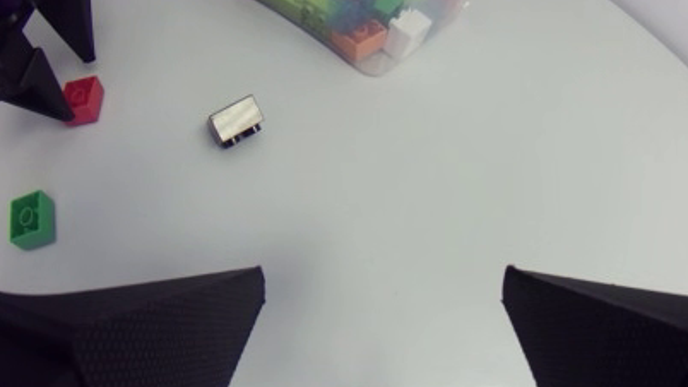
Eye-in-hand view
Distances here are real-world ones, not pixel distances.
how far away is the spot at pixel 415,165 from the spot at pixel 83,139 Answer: Approximately 259 mm.
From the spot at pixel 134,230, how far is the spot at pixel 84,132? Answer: Approximately 103 mm.
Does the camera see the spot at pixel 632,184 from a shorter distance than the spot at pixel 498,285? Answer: No.
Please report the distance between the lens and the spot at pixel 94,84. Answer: Approximately 254 mm.
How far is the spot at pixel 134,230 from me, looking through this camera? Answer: Approximately 231 mm.
